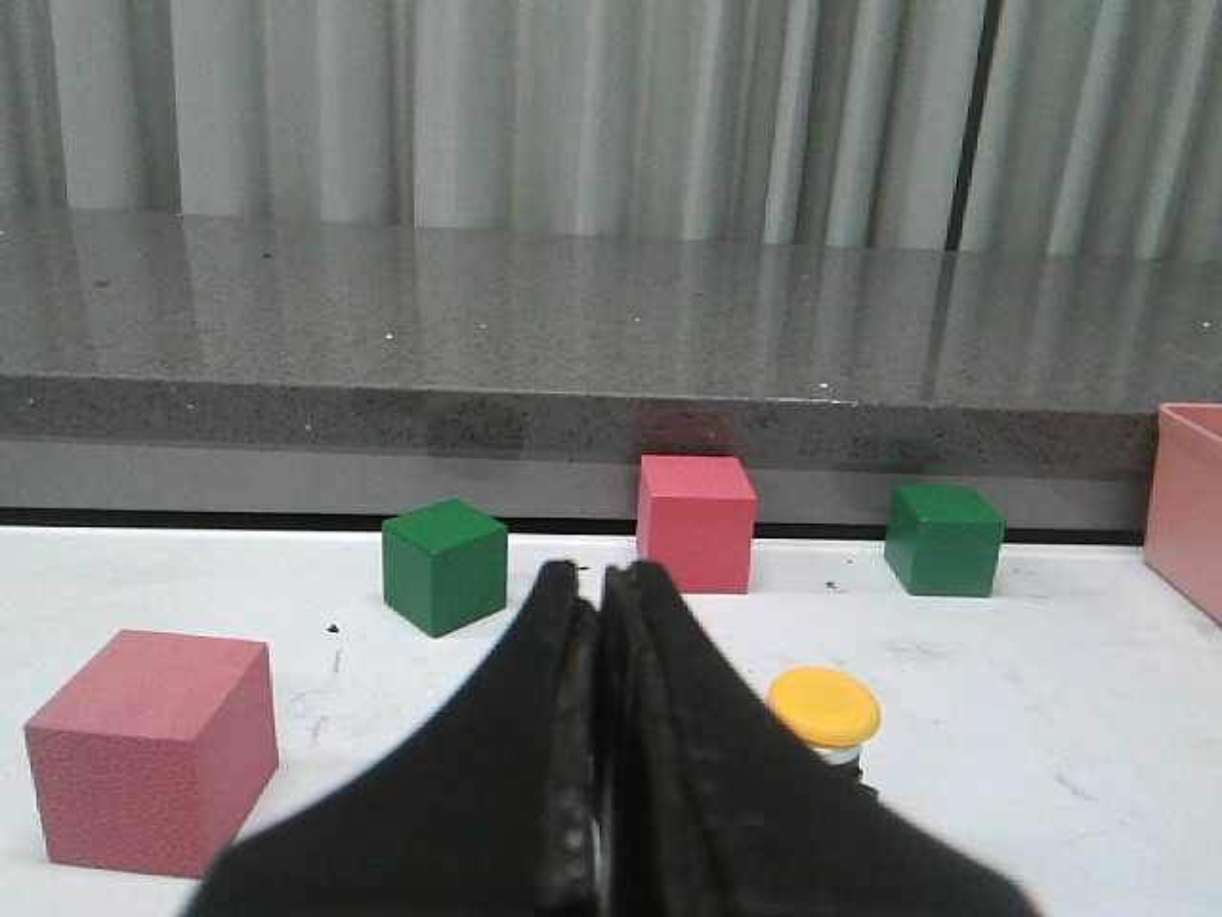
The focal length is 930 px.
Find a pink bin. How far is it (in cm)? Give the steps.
Position in the image: (1186, 501)
Edges: (1183, 404), (1183, 593)
Size in pixels = 593 − 404 = 189 px
True size ≈ 11.2 cm
Distance = focal length × true size / size in pixels = 930 × 11.2 / 189 = 55.1 cm
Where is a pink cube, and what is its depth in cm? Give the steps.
Position in the image: (155, 759)
Edges: (28, 740), (275, 764)
Size in pixels = √((275 − 28)² + (764 − 740)²) = 248 px
True size ≈ 9.1 cm
Distance = focal length × true size / size in pixels = 930 × 9.1 / 248 = 34.1 cm
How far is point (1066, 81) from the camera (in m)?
1.126
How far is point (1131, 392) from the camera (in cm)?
62.1
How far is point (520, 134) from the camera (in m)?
1.122
